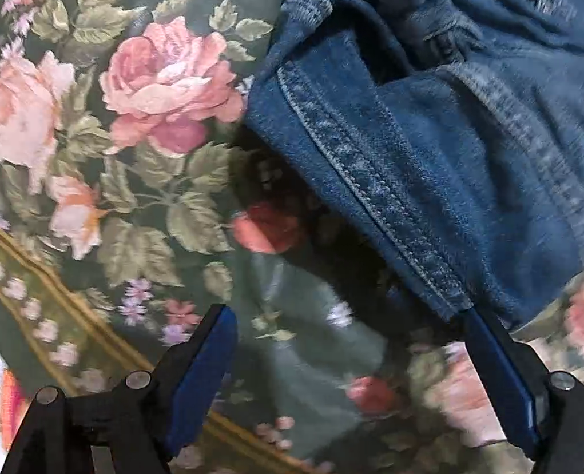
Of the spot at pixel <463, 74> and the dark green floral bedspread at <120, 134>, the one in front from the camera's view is the spot at pixel <463, 74>.
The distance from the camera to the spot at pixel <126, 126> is 13 centimeters.
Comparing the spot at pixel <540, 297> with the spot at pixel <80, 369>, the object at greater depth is the spot at pixel <80, 369>.
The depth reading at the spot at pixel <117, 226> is 14 centimeters.
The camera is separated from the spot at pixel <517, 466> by 10 centimeters.
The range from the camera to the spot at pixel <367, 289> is 15 centimeters.
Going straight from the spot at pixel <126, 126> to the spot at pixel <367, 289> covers 12 centimeters.
